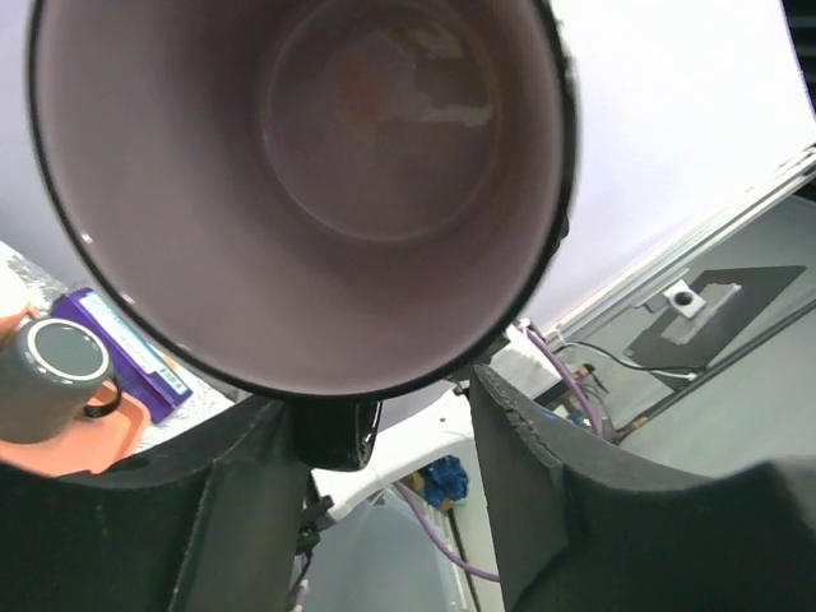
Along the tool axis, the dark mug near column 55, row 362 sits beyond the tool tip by 161 mm.
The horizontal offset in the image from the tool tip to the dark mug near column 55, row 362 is 303 mm left.
